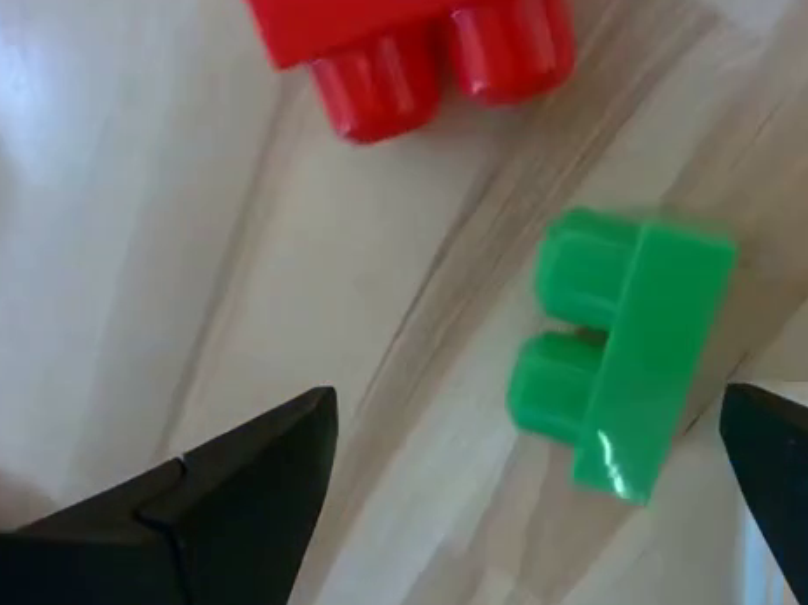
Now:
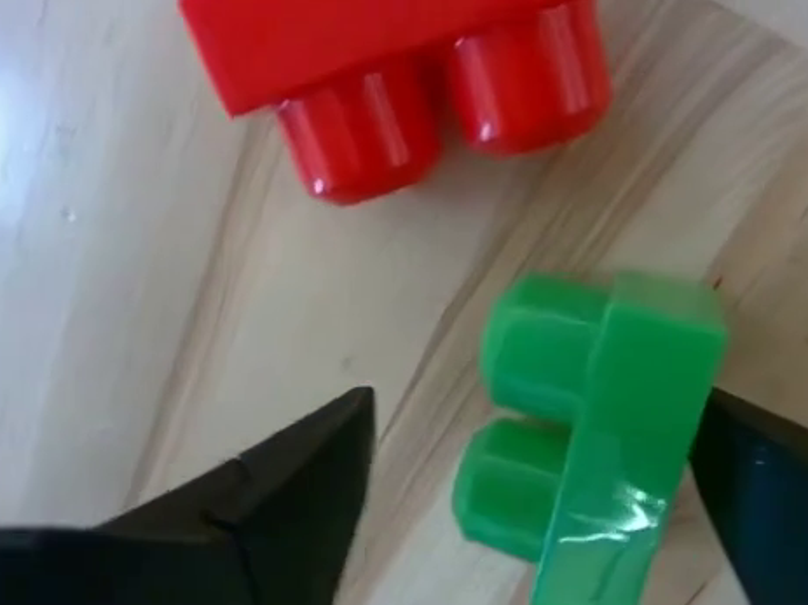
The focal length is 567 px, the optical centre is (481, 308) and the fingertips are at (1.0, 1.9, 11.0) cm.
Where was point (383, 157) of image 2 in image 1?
[394, 106]
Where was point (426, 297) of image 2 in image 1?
[428, 225]
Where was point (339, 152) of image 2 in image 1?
[360, 101]
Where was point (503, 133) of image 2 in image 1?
[489, 86]
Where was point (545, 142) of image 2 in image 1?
[522, 94]
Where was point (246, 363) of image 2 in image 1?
[276, 287]
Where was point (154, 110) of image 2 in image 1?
[203, 67]
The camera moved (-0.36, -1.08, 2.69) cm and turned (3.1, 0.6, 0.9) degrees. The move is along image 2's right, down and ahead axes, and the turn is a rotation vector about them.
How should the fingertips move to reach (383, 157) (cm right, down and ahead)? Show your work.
Match in image 1: (394, 106)
Lens distortion: small
Corrected for the turn = (394, 106) rotated by (-3.1, -0.6, -0.9) degrees = (387, 141)
Shift in y = 141 - 157 = -16 px
Pixels from centre = 141 - 308 = -167 px
Depth = (focal length × move down - pixels from centre × move ahead) / shift = (567 × (-1.08) - (-167) × 2.69) / (-16) = (-612.36 - (-449.23)) / (-16) = -163.13 / (-16) = 10.2 cm
Right of the camera = (x - centre x) × depth / focal length = (383 - 481) × 10.2 / 567 = -1.8 cm
Down from the camera = (y - centre y) × depth / focal length = (157 - 308) × 10.2 / 567 = -2.7 cm
Offset = (right, down, depth) - fingertips = (-1.8, -2.7, 10.2) - (1.0, 1.9, 11.0) = (-2.8, -4.6, -0.8) cm
Would closing now pinch that exact spot? no
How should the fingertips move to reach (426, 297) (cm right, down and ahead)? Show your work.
Match in image 1: (428, 225)
Lens distortion: small
Corrected for the turn = (428, 225) rotated by (-3.1, -0.6, -0.9) degrees = (421, 257)
Shift in y = 257 - 297 = -40 px
Pixels from centre = 257 - 308 = -51 px
Depth = (focal length × move down - pixels from centre × move ahead) / shift = (567 × (-1.08) - (-51) × 2.69) / (-40) = (-612.36 - (-137.19)) / (-40) = -475.17 / (-40) = 11.9 cm
Right of the camera = (x - centre x) × depth / focal length = (426 - 481) × 11.9 / 567 = -1.2 cm
Down from the camera = (y - centre y) × depth / focal length = (297 - 308) × 11.9 / 567 = -0.2 cm
Offset = (right, down, depth) - fingertips = (-1.2, -0.2, 11.9) - (1.0, 1.9, 11.0) = (-2.2, -2.1, 0.9) cm
Would closing now pinch that exact spot? no
